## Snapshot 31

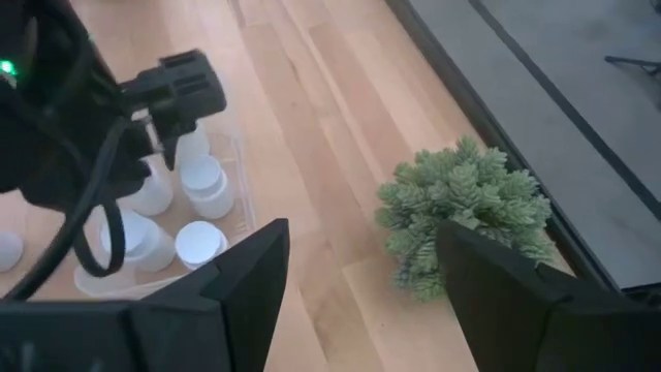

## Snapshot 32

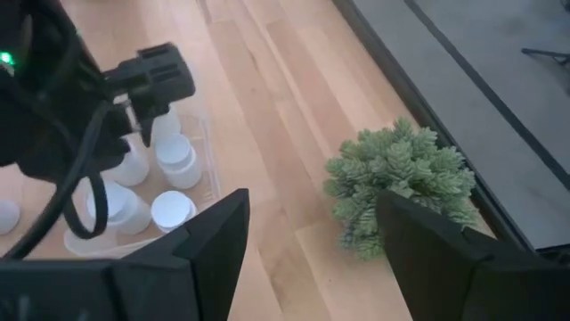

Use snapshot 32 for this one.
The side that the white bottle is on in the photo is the left.
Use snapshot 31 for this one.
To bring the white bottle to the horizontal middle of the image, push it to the right.
